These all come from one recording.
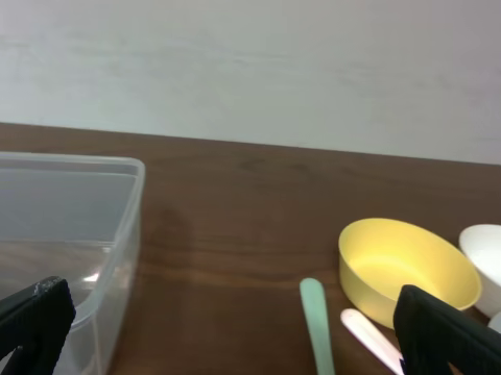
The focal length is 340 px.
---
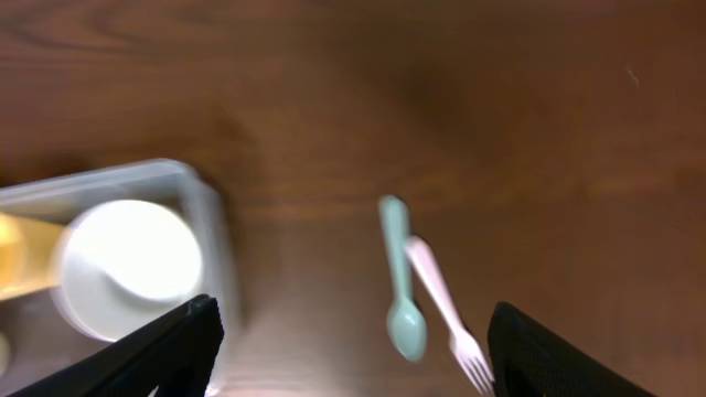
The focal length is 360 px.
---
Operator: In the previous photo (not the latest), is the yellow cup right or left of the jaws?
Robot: right
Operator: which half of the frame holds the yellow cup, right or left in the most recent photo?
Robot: left
